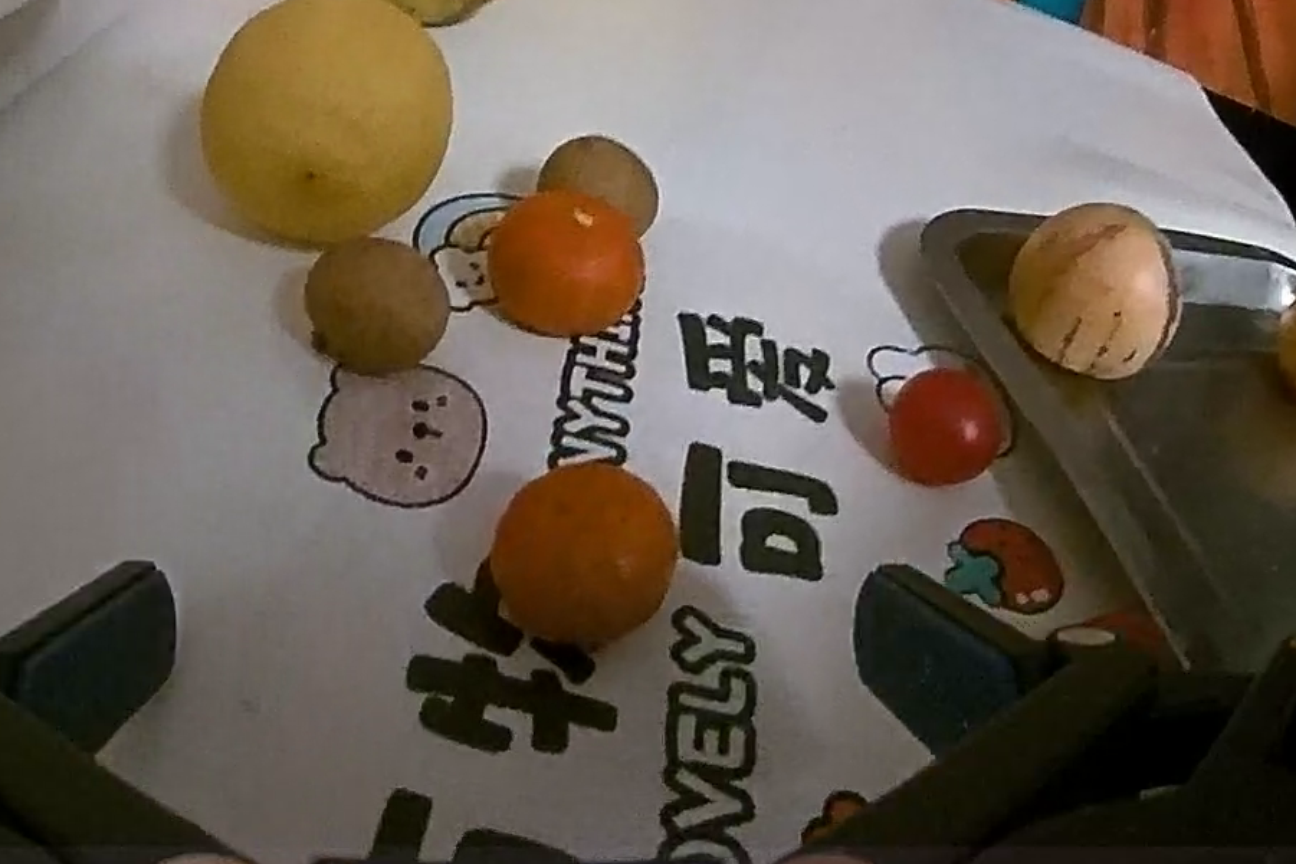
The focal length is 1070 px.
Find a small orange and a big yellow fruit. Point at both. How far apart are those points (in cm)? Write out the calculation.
Small orange: at (589, 539), depth ~ 16.1 cm
Big yellow fruit: at (325, 105), depth ~ 21.1 cm
Difference in the image plane ~ 9.2 cm
Depth difference = 21.1 - 16.1 = 5.0 cm
Distance = sqrt(difference in the image plane**2 + depth difference**2) = sqrt(9.2**2 + 5.0**2) = 10.5 cm
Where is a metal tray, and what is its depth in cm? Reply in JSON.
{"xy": [1236, 513], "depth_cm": 22.4}
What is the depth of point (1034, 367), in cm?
23.3
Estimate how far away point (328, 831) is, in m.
0.135
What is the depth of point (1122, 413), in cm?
24.8
